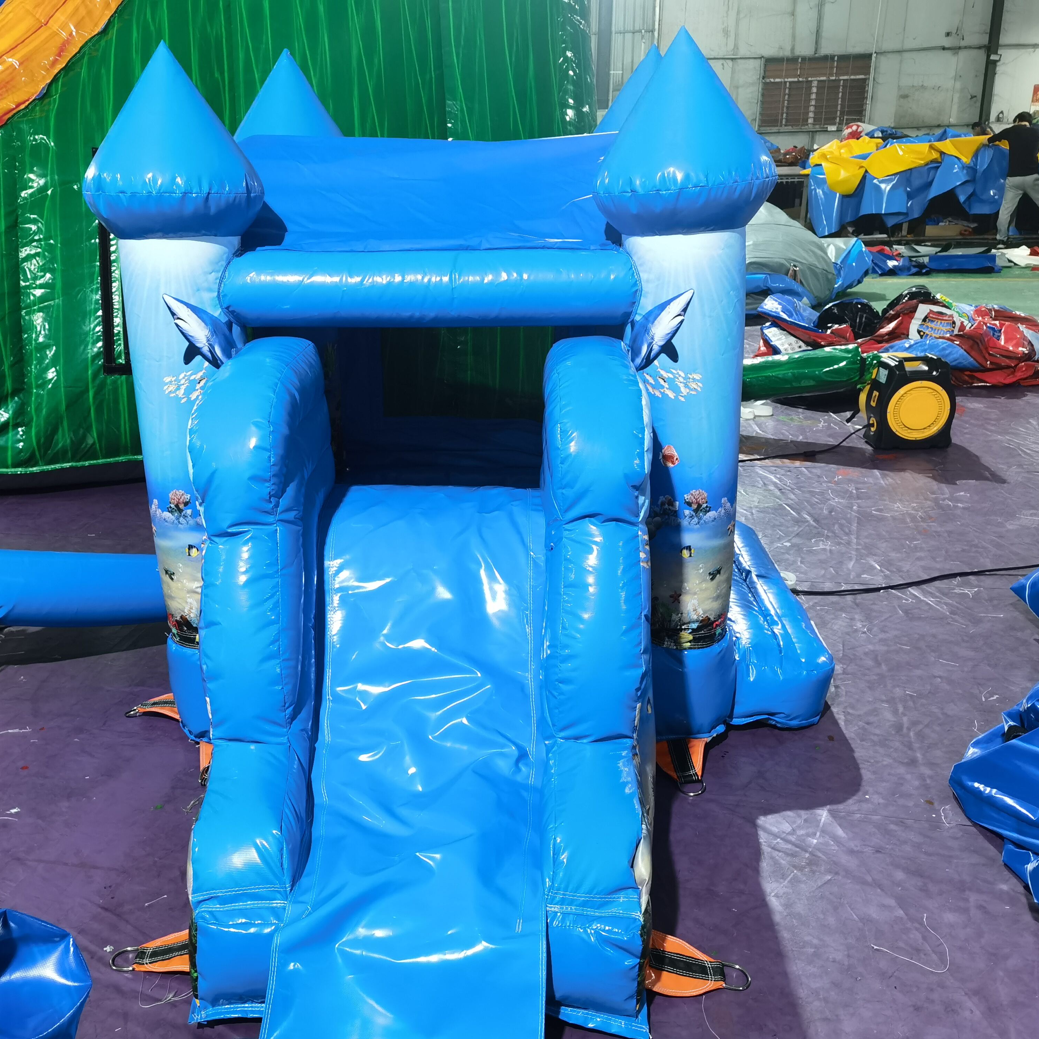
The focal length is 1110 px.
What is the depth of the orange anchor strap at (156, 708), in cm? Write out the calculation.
Edge pixels: (124, 713), (180, 719)
True span ≈ 12.5 cm
Apparent span = √((180 − 124)² + (719 − 713)²) = 56 px
Distance = focal length × true span / apparent span = 1110 × 12.5 / 56 = 247.8 cm
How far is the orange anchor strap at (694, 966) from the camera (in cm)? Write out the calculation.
Edge pixels: (648, 952), (749, 985)
True span ≈ 16.0 cm
Apparent span = √((749 − 648)² + (985 − 952)²) = 106 px
Distance = focal length × true span / apparent span = 1110 × 16.0 / 106 = 167.5 cm
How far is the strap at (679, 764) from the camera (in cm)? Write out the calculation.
Edge pixels: (690, 738), (690, 797)
True span ≈ 11.7 cm
Apparent span = 797 − 738 = 59 px
Distance = focal length × true span / apparent span = 1110 × 11.7 / 59 = 220.1 cm
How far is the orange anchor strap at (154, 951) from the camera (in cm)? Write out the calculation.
Edge pixels: (110, 954), (189, 952)
True span ≈ 12.2 cm
Apparent span = √((189 − 110)² + (954 − 952)²) = 79 px
Distance = focal length × true span / apparent span = 1110 × 12.2 / 79 = 171.4 cm
